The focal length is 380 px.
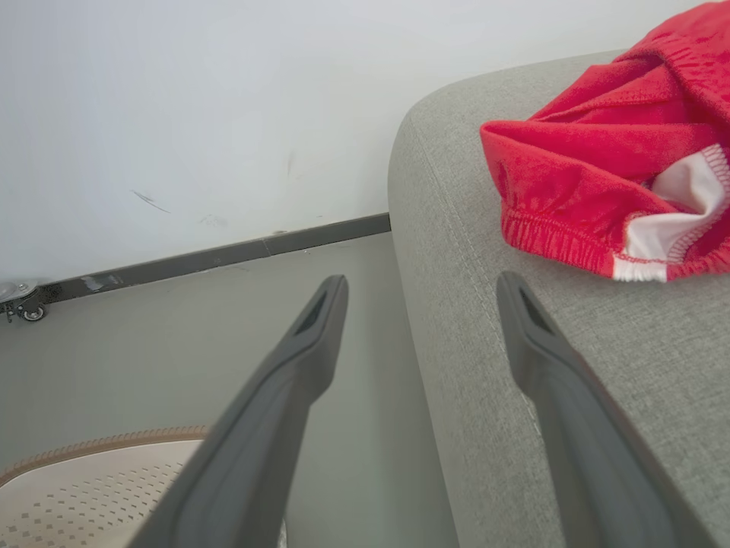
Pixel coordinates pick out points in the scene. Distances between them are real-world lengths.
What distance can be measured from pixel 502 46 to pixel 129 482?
789 millimetres

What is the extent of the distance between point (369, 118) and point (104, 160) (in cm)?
45.5

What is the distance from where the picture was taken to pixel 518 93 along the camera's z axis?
1.019ft

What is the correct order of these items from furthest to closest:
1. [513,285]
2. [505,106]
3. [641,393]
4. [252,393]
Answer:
[505,106] → [641,393] → [513,285] → [252,393]

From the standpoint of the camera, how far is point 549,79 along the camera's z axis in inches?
12.45

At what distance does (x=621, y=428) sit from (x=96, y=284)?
985 millimetres

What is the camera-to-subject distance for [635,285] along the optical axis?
154mm

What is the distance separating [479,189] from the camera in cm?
24.7

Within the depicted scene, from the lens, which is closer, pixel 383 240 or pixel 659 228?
pixel 659 228

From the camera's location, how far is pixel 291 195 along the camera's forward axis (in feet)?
2.45

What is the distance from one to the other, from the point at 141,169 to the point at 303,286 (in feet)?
1.13

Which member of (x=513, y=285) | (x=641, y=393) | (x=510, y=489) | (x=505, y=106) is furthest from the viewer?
(x=505, y=106)

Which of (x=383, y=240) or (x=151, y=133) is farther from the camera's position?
(x=383, y=240)

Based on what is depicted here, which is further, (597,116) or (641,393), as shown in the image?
(597,116)

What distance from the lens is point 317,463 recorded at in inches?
19.46

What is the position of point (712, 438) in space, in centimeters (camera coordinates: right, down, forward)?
(11.8, 5.6, 11.5)

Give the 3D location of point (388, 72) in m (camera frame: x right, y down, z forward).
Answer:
(0.039, -0.327, 0.607)

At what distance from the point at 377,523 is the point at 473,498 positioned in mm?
303

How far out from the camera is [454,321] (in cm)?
22.0

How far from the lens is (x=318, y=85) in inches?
24.15

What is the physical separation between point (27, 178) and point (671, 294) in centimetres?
89.5

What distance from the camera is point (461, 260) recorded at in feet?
0.75

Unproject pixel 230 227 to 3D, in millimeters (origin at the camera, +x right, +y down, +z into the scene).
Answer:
(-270, -92, 784)
